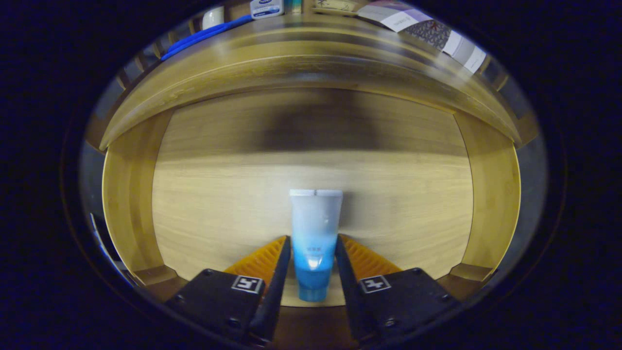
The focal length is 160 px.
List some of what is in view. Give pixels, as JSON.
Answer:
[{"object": "wooden drawer", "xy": [214, 208]}, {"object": "squeeze tube", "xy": [315, 218]}, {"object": "white cup", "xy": [213, 17]}, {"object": "blue strap", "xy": [204, 35]}]

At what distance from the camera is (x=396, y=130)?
17.2cm

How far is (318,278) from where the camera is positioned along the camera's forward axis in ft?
0.379

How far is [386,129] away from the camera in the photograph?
0.172m

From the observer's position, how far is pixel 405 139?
171 millimetres
